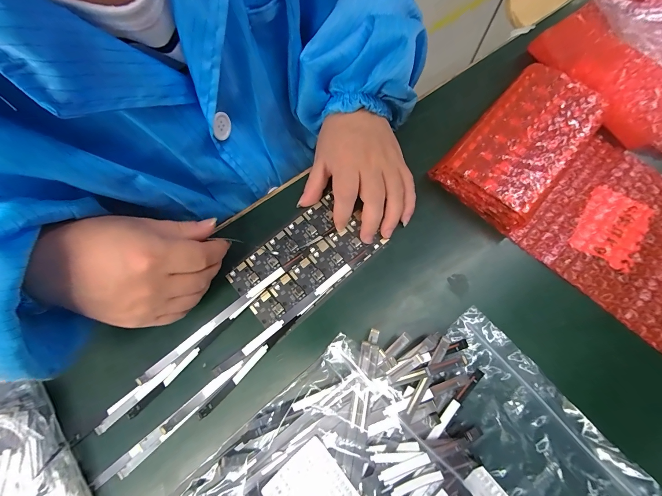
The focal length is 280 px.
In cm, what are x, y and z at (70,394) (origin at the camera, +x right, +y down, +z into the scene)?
(-21.3, 12.0, 23.2)

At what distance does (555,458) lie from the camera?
0.663 ft

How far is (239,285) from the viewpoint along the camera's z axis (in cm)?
25.2

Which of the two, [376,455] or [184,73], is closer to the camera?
[184,73]

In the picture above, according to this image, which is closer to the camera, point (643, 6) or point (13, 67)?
point (13, 67)

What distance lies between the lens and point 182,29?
0.511 feet

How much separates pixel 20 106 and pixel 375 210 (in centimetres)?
21.9

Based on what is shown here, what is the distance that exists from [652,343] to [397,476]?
0.224 meters

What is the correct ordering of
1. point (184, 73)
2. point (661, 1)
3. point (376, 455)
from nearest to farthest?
point (184, 73), point (376, 455), point (661, 1)

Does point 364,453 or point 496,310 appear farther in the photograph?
point 496,310

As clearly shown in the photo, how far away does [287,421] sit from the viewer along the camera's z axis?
0.690 ft

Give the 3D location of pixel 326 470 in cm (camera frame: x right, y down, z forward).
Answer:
(-0.4, 16.0, 20.3)

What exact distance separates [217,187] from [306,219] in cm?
8.7

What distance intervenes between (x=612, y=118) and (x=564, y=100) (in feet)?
0.164

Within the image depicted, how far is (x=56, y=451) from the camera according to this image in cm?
20.9

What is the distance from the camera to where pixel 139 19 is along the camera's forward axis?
14.0cm

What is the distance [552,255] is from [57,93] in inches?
13.46

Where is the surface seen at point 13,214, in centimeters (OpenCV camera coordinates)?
(-16.3, -1.7, 14.6)

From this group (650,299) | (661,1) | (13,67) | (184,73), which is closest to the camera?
(13,67)

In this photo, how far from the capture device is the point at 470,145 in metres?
0.251

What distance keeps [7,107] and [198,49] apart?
94mm

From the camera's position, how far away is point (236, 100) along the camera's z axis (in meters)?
0.217

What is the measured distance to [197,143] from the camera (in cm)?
20.9
